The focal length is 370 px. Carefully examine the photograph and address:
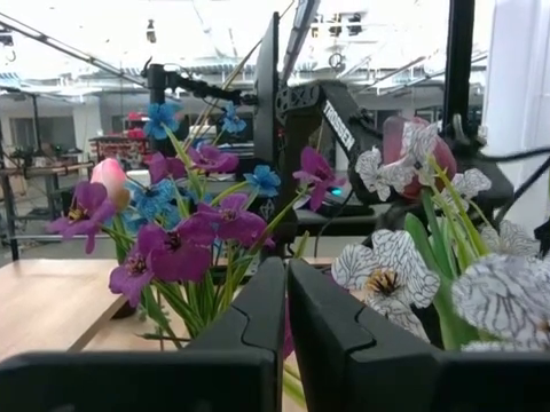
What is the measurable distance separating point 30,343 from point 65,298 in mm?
88

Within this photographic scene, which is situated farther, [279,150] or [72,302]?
[279,150]

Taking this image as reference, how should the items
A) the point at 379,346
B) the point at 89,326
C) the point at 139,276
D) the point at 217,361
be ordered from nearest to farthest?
the point at 217,361 → the point at 379,346 → the point at 139,276 → the point at 89,326

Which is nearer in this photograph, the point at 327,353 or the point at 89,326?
the point at 327,353

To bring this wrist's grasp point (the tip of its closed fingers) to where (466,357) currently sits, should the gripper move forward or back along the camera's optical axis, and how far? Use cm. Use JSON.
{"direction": "back", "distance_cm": 7.3}

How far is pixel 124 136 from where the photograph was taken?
4.394 metres

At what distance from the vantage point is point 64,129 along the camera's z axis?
412.2 centimetres

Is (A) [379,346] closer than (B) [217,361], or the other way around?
(B) [217,361]

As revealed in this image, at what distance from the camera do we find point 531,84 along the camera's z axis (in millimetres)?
3270

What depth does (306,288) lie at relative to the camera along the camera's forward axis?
0.273 feet

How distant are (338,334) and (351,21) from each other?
4.497 m

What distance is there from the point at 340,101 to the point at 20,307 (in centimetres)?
46.9

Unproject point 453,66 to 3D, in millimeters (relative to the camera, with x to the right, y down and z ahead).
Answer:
(300, -235, 644)

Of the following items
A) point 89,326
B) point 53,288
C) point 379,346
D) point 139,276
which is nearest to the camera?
point 379,346

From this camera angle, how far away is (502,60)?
332.7 centimetres

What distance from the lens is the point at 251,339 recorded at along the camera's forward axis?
0.060 metres

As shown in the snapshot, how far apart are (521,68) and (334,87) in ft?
11.580

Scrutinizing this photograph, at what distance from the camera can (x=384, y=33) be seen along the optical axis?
4.030m

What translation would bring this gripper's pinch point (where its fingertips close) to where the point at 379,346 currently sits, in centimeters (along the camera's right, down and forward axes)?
(1.3, 0.2, -5.0)

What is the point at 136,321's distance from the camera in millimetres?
604

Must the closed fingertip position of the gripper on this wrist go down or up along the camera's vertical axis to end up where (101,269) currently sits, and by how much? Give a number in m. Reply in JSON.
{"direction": "down", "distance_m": 0.059}

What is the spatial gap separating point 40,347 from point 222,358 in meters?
0.315

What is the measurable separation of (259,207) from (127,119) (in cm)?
426.5

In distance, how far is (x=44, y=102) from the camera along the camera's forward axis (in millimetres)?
4012

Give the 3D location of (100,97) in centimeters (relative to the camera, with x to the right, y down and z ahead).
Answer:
(-206.5, -127.9, 424.8)

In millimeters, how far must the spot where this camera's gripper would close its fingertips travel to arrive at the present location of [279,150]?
579

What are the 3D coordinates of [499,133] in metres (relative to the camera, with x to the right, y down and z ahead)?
(2.018, -0.658, 3.465)
